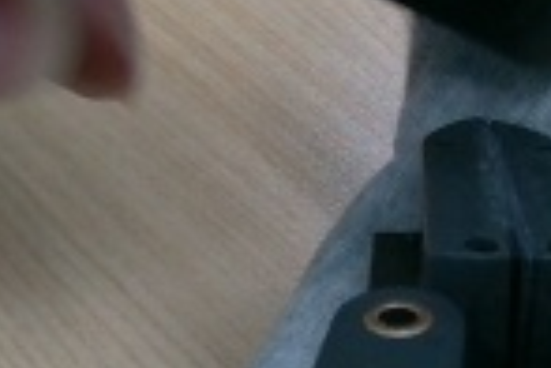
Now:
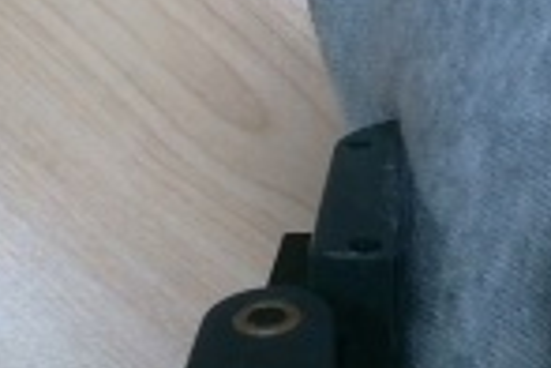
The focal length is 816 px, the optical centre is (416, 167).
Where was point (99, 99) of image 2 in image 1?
out of view
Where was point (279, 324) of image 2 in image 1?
on the gripper
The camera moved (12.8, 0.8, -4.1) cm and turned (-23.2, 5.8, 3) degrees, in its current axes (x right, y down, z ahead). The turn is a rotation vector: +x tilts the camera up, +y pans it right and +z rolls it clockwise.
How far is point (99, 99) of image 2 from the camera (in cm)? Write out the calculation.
Same point in image 1: out of view, so can't triangulate
Depth by eye ≈ 16.2 cm
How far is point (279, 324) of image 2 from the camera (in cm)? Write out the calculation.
Same point in image 1: it moves with the camera, so can't triangulate
Depth by eye ≈ 7.3 cm
